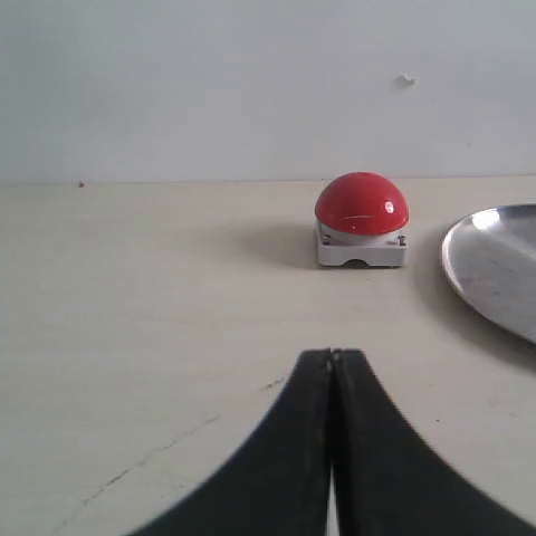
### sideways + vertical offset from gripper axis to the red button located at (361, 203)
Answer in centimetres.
right 2.9, then down 7.5

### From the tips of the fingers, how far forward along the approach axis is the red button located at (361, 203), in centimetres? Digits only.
39.8

